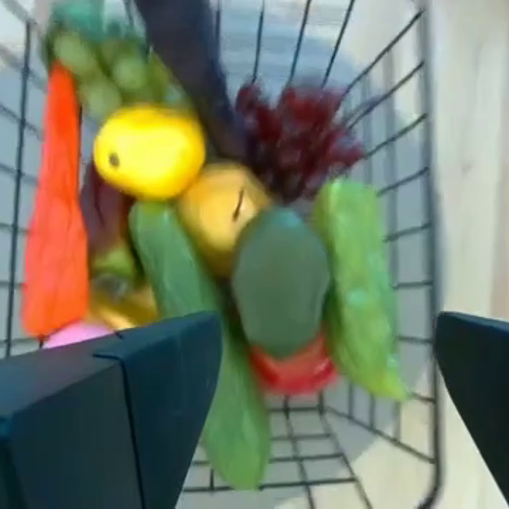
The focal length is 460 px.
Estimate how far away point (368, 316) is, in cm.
23.1
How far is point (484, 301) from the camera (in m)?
0.36
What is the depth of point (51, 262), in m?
0.22
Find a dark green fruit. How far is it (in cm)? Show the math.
Location: (280, 275)
Opposite edges: (269, 354), (292, 211)
Apparent size = sqrt((292 - 269)^2 + (354 - 211)^2) = 145 px
Physical size: about 7.0 cm
Depth = focal length * physical size / apparent size = 460 * 7.0 / 145 = 22.2 cm
